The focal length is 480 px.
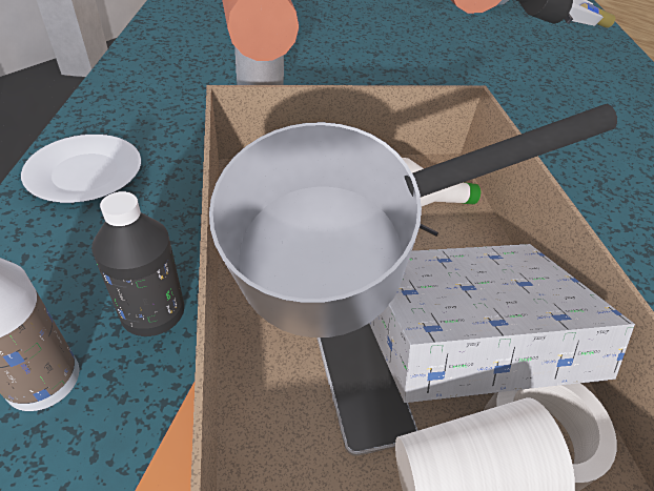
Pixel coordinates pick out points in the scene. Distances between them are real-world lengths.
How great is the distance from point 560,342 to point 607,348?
1.97 inches

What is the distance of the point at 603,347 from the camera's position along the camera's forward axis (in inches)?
16.52

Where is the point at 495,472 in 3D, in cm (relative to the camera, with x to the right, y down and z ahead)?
(11.6, 15.6, 32.6)

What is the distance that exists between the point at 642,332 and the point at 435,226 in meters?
0.281

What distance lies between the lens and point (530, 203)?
595mm

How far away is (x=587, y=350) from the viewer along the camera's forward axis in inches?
16.46

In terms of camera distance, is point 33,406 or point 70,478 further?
point 33,406

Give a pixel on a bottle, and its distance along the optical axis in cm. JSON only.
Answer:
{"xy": [138, 267], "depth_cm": 42.7}

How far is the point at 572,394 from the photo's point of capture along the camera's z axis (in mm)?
445

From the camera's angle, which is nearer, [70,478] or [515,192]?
[70,478]

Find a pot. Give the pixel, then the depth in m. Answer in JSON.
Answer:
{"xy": [344, 216], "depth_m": 0.482}

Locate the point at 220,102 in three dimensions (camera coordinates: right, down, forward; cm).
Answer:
(-14.6, -19.5, 64.9)

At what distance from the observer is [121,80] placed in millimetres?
854

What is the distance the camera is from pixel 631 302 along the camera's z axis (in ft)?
1.459

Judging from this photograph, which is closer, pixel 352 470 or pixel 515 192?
pixel 352 470

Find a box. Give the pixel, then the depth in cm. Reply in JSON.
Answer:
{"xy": [495, 325], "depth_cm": 40.8}

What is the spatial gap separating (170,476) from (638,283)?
1.956 feet

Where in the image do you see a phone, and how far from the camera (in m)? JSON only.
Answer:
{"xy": [364, 392], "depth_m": 0.468}

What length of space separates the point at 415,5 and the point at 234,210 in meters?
1.032

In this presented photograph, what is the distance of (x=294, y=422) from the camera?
451 millimetres

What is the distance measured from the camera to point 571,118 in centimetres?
38.3
